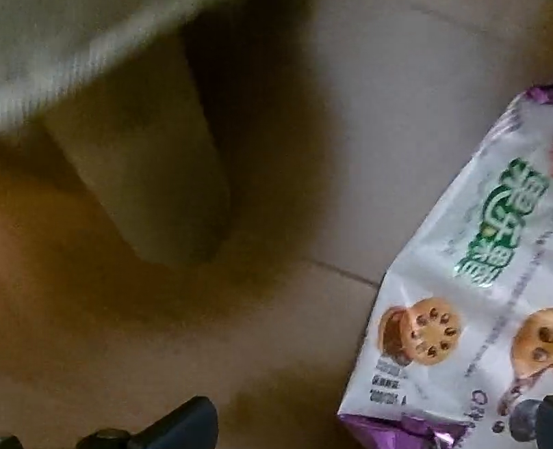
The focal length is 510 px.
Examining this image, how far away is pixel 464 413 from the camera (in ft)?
0.505

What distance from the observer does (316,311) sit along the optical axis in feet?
0.632

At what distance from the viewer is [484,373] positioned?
0.155m

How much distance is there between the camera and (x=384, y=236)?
0.198 metres

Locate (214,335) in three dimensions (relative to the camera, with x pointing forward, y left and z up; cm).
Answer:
(19.3, 2.4, -4.2)

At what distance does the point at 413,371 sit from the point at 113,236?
0.130 meters

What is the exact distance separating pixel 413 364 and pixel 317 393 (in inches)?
1.58

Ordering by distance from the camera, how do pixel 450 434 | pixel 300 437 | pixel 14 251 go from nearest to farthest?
pixel 450 434 → pixel 300 437 → pixel 14 251

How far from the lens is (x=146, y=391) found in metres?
0.189

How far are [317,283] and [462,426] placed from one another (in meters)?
0.076

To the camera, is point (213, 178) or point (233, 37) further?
point (233, 37)

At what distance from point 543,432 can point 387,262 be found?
0.093 metres

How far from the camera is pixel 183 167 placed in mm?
176

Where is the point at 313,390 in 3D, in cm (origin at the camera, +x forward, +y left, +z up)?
(18.4, -1.3, -6.2)

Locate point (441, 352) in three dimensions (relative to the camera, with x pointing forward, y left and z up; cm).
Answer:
(16.3, -5.5, -4.3)

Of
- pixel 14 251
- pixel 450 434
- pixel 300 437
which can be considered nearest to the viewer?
pixel 450 434

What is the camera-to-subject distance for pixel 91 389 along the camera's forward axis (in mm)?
191

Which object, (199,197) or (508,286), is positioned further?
(199,197)

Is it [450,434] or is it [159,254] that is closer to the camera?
[450,434]

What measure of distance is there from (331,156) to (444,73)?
67mm

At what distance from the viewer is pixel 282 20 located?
233 mm

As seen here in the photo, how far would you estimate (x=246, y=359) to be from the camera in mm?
190

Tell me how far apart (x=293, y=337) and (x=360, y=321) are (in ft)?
0.086
